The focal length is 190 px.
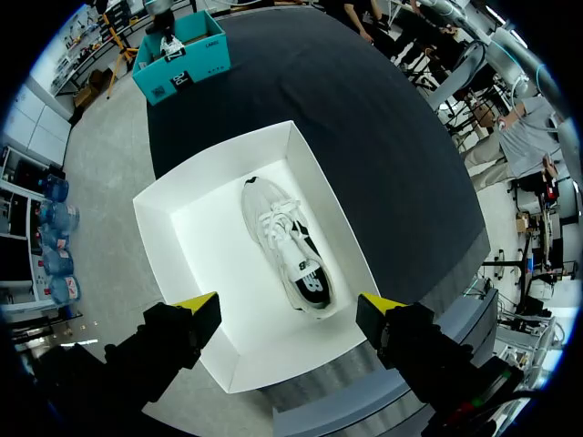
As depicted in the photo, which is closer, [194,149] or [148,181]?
[194,149]

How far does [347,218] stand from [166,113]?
1.946ft

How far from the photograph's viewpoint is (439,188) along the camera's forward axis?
0.465 metres

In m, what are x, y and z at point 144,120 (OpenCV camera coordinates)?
(-1.283, -0.903, 1.152)

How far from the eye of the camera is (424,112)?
1.664ft

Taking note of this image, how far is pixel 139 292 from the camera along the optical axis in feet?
3.389

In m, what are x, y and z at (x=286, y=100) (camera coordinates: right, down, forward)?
(-0.009, -0.334, 0.450)

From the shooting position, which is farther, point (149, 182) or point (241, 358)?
point (149, 182)

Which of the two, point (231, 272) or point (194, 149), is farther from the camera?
point (194, 149)

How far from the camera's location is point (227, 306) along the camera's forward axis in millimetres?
370

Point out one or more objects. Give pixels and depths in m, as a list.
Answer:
- white box (200, 219): 0.388 m

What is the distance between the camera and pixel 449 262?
43.8cm

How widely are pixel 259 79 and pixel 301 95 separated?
0.143 m

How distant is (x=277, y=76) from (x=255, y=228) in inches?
18.48

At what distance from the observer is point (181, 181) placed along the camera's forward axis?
0.298 meters

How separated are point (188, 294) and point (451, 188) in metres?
0.795

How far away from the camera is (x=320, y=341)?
30.6cm

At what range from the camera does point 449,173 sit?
1.574 ft
